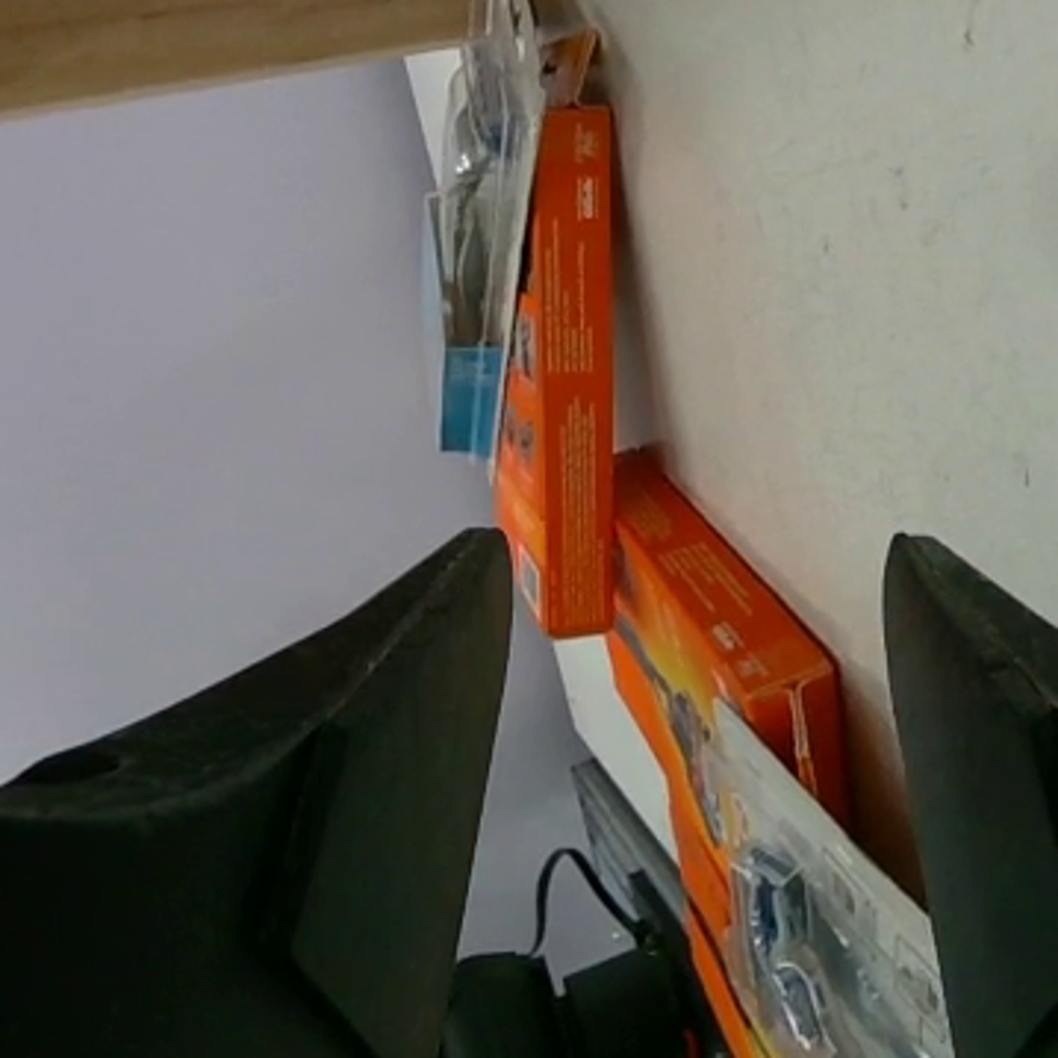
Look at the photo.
[request] Need depth of the orange box at (558,408) from the camera. Give it in centimeters.
[reply] 37.3 centimetres.
[request] what length is the orange box at (558,408)
Give it in centimeters.
[reply] 17.0 centimetres.
